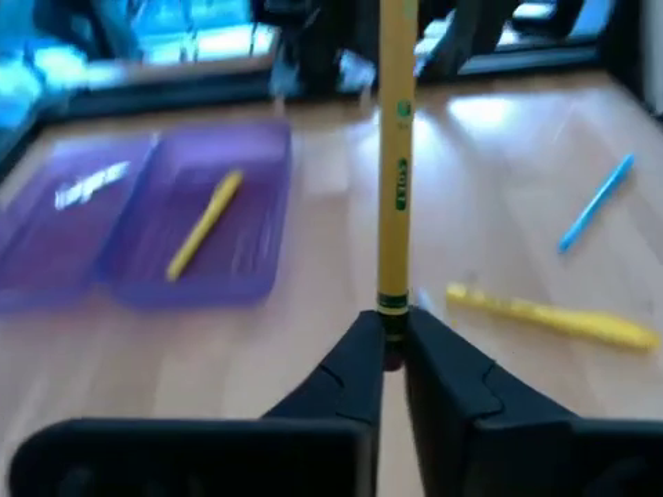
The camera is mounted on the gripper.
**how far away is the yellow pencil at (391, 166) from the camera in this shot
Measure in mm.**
92

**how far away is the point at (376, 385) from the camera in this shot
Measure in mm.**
68

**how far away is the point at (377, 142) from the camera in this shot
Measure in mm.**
486

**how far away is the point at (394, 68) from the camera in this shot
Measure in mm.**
88

